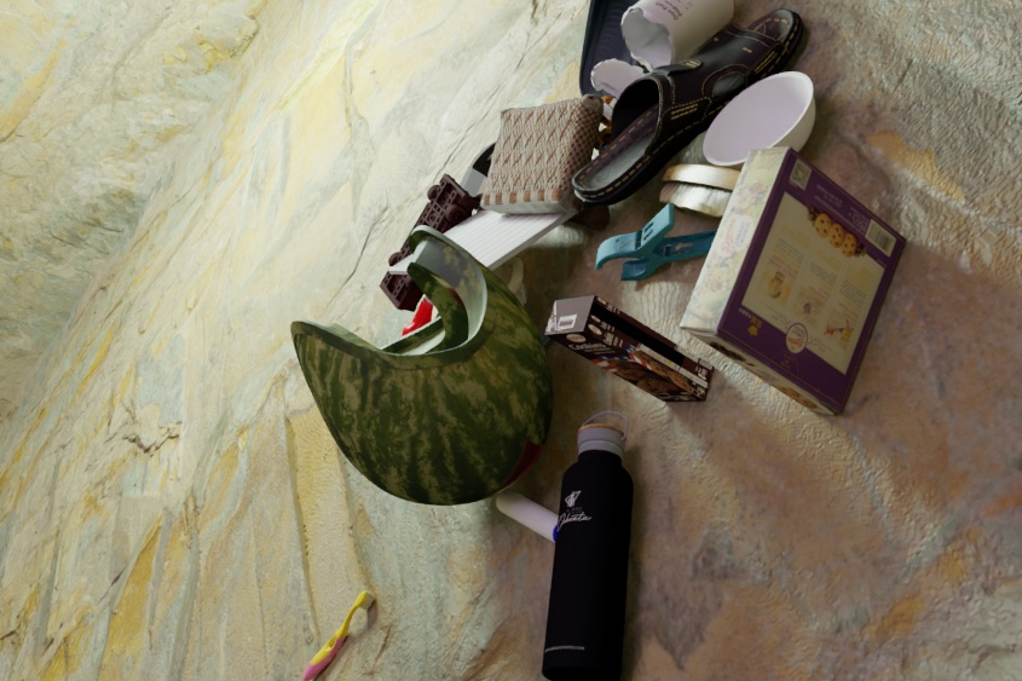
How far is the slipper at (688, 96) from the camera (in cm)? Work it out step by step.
Edge pixels: (573, 193), (790, 10)
Actual span parallel to the image plane ≈ 27.3 cm
Span in pixels = √((790 - 573)² + (193 - 10)²) = 284 px
Focal length ≈ 1110 px
Distance from the camera = focal length × actual span / span in pixels = 1110 × 27.3 / 284 = 106.7 cm
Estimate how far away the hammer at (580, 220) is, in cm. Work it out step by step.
Edge pixels: (476, 158), (602, 230)
Actual span parallel to the image plane ≈ 17.2 cm
Span in pixels = √((602 - 476)² + (230 - 158)²) = 145 px
Distance from the camera = focal length × actual span / span in pixels = 1110 × 17.2 / 145 = 131.7 cm
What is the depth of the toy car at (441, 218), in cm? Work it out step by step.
Edge pixels: (462, 186), (391, 303)
Actual span parallel to the image plane ≈ 17.0 cm
Span in pixels = √((462 - 391)² + (303 - 186)²) = 137 px
Distance from the camera = focal length × actual span / span in pixels = 1110 × 17.0 / 137 = 137.7 cm
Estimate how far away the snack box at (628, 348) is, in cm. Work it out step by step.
Edge pixels: (552, 306), (708, 391)
Actual span parallel to the image plane ≈ 14.7 cm
Span in pixels = √((708 - 552)² + (391 - 306)²) = 178 px
Distance from the camera = focal length × actual span / span in pixels = 1110 × 14.7 / 178 = 91.7 cm
